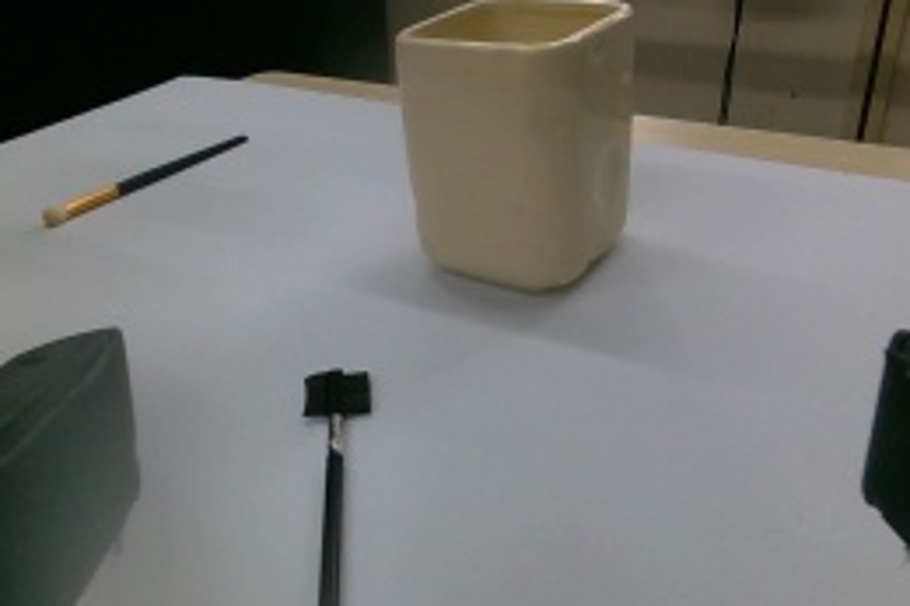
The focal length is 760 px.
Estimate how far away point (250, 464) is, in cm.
26.5
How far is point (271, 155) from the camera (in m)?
0.526
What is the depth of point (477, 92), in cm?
29.6
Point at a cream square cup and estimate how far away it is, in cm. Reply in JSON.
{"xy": [509, 68], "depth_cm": 28.4}
